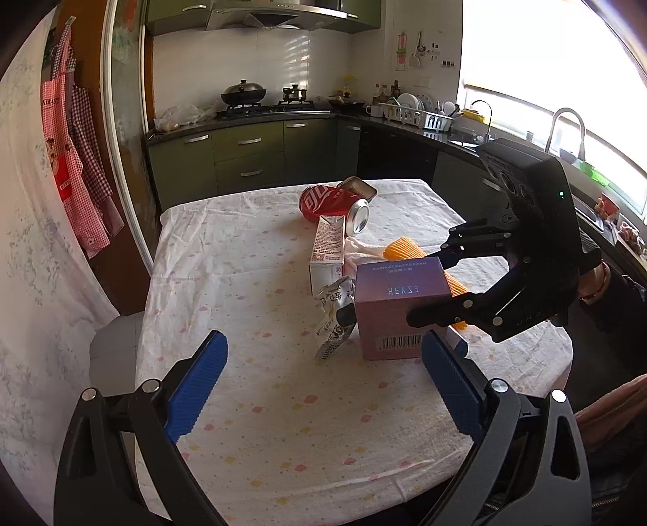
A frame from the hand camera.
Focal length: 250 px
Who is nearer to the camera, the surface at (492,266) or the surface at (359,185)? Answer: surface at (492,266)
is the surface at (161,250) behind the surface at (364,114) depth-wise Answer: no
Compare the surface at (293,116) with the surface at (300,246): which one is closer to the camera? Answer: surface at (300,246)
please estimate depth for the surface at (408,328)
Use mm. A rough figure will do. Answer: 194
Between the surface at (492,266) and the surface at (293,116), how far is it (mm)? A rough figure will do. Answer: 1491
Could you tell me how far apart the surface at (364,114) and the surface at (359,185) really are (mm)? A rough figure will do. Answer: 1393
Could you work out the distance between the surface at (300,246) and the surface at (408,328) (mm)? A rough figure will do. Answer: 230
